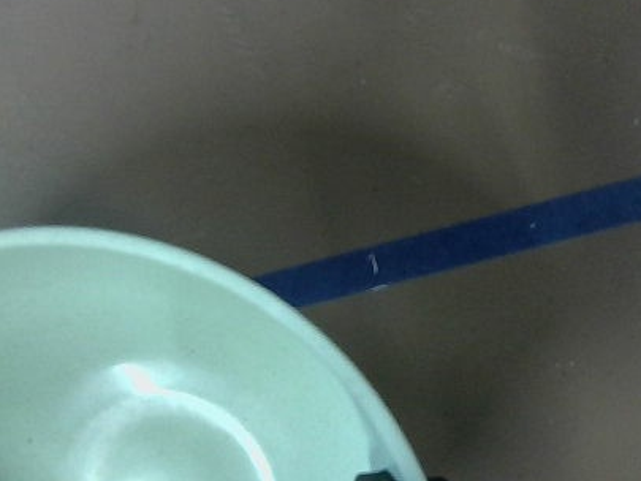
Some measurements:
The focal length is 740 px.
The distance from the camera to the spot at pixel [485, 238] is 17 centimeters.
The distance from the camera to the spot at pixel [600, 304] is 17 centimeters.
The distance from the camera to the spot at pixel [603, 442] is 18 centimeters.
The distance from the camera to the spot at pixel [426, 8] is 16 centimeters.
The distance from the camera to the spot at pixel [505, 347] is 17 centimeters.
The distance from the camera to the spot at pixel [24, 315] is 18 centimeters.
